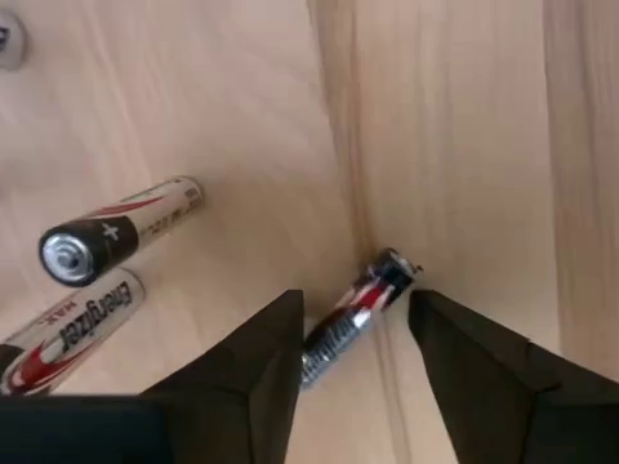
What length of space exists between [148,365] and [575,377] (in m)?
0.113

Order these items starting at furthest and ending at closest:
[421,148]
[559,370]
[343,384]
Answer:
[343,384]
[421,148]
[559,370]

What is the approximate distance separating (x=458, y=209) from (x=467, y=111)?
23 mm

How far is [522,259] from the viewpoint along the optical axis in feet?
0.332

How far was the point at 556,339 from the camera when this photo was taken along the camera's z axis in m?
0.106

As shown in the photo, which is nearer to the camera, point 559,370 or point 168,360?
point 559,370

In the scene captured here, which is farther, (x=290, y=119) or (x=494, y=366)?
(x=290, y=119)

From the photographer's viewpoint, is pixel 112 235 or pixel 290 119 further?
pixel 290 119

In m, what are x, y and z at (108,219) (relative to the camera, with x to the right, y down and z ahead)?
(-0.035, -0.002, 0.075)

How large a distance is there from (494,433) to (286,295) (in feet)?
0.172

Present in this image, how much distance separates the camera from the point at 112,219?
0.075 metres

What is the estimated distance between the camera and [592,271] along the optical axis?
99 millimetres

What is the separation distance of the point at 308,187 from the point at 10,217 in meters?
0.085

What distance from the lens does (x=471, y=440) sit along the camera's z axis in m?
0.079

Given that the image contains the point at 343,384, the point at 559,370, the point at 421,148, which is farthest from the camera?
the point at 343,384

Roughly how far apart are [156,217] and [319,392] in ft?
0.228

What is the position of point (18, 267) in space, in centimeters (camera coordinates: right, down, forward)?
(-8.4, 1.0, 12.4)

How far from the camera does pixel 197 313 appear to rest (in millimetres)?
120

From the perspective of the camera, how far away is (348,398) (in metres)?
0.120

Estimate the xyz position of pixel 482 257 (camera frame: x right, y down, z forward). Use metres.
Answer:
(0.044, 0.006, 0.103)

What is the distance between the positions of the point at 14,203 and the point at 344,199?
91 mm

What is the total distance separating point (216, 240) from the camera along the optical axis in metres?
0.112

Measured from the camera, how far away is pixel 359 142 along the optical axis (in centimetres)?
9.9
